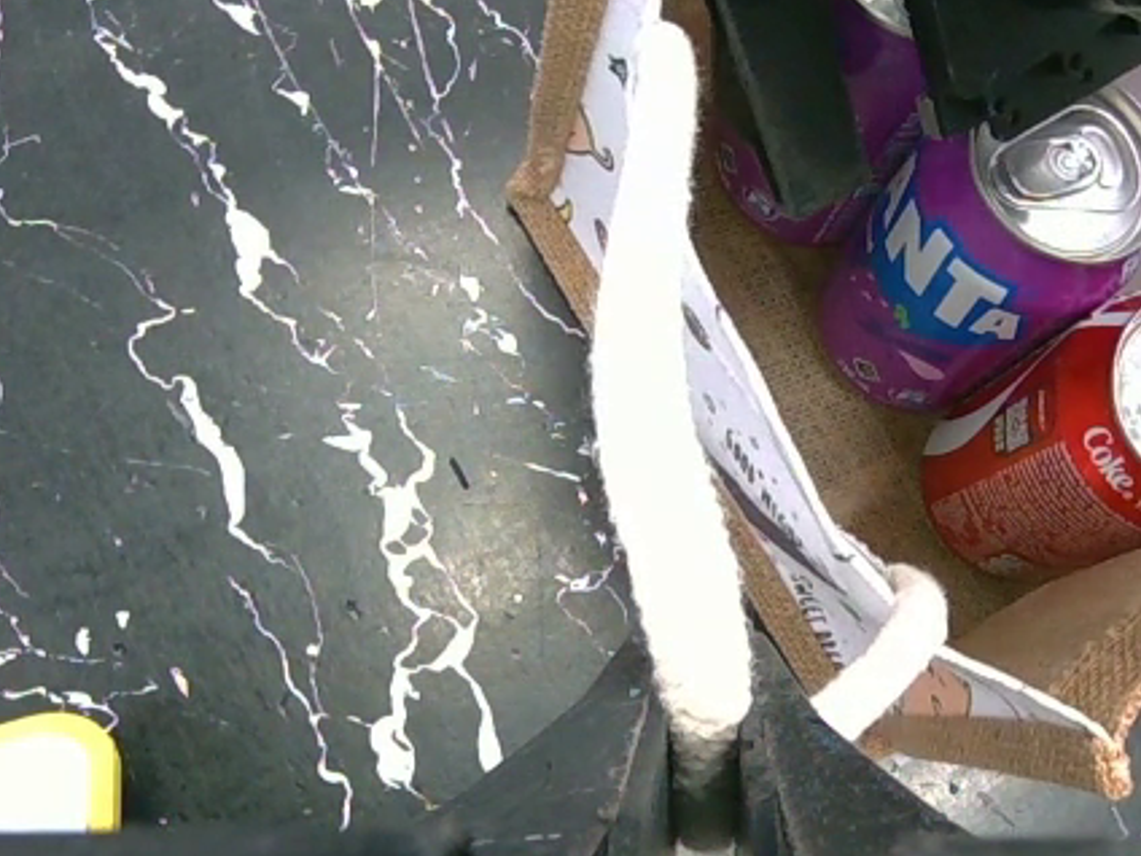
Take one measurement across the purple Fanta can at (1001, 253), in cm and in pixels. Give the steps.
Actual size ≈ 6.0 cm
Endpoints: (926, 140), (1056, 335)
Size in the image = √((1056 − 926)² + (335 − 140)²) = 234 px
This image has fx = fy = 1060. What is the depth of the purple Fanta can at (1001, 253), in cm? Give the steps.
Depth = focal length × actual size ÷ size in the image = 1060 × 6.0 ÷ 234 = 27.2 cm
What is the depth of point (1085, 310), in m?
0.266
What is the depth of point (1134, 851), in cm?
3.3
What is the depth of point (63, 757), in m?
0.259
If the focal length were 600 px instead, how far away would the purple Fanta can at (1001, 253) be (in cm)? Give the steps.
Depth = focal length × actual size ÷ size in the image = 600 × 6.0 ÷ 234 = 15.4 cm
